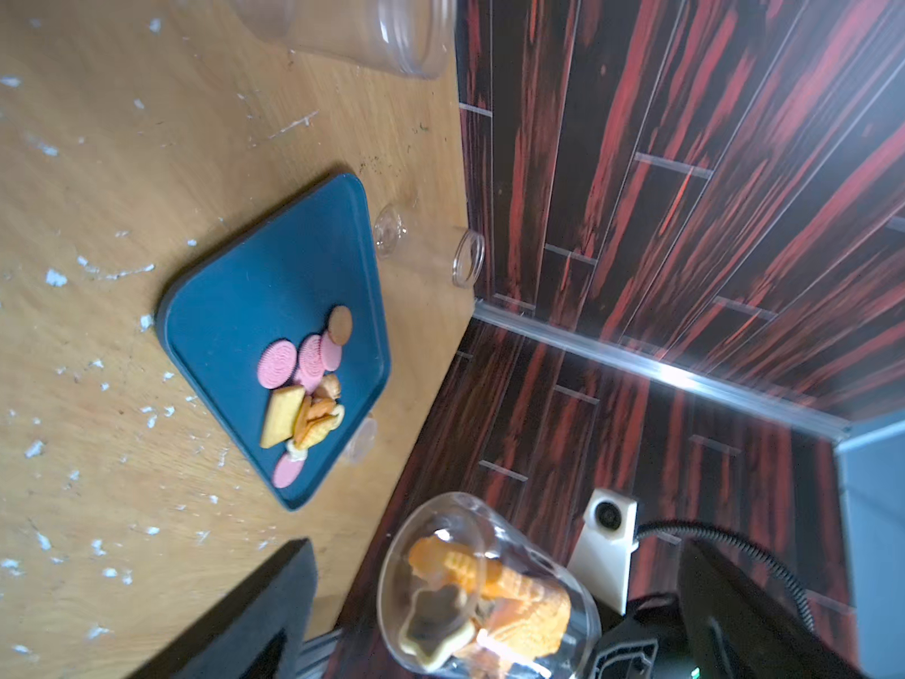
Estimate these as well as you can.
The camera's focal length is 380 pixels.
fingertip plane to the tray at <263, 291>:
23.5 cm
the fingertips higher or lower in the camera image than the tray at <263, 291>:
lower
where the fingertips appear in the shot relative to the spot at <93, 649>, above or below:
above
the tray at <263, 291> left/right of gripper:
left
